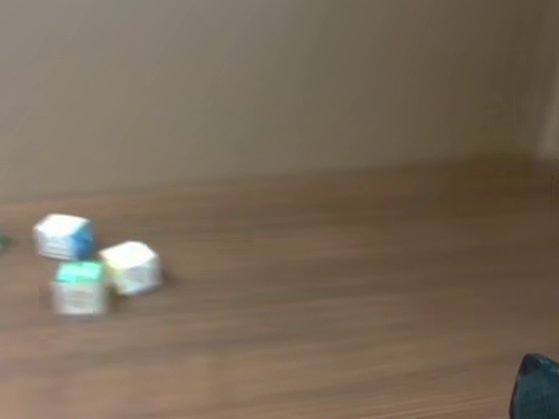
The gap from the gripper tips to the green-trimmed cube @ 79,290 is around fourteen inches.
The pale cube @ 132,263 lies ahead of the gripper tips, along the gripper axis, by twelve inches.
To center on the pale cube @ 132,263, the arm must translate left.
